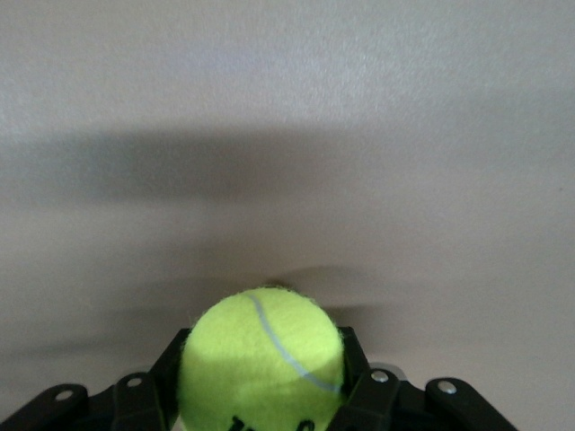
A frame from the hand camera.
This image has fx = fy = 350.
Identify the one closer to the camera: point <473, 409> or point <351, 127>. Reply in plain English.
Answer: Point <473, 409> is the nearer one.
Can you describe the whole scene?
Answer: A bright yellow-green tennis ball with a pale curved seam sits between two black gripper fingers at the bottom of the view. Behind it is a plain greyish-beige surface with soft, blurry shadows across it. Nothing else stands out in the scene.
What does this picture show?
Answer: It shows a fuzzy yellow-green tennis ball between two black gripper fingers, in front of a plain greyish surface.
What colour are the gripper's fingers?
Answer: The gripper's fingers are black.
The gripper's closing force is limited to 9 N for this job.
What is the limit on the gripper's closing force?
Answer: The closing force is limited to 9 N.
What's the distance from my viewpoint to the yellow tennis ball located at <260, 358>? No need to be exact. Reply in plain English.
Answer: It's roughly 5 inches from the lens.
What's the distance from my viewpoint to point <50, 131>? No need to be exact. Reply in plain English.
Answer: Roughly 5 inches.
